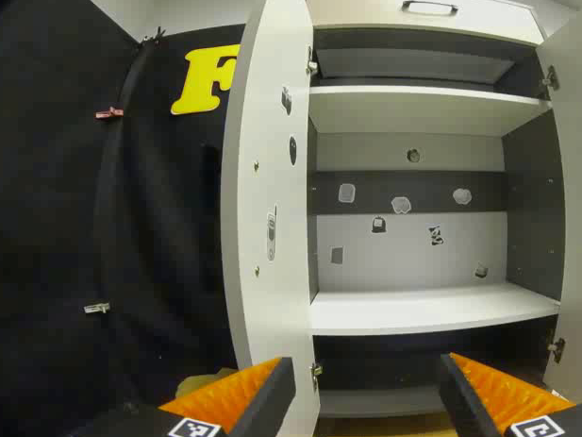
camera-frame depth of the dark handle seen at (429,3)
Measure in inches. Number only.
16.7
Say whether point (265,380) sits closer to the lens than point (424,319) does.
Yes.
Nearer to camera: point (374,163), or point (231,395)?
point (231,395)
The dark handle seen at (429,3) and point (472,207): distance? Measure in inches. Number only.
22.4
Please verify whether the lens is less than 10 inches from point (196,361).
No.
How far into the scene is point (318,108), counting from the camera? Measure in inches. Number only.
22.7
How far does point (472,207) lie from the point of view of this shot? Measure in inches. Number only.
25.7
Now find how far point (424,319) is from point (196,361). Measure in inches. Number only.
29.5
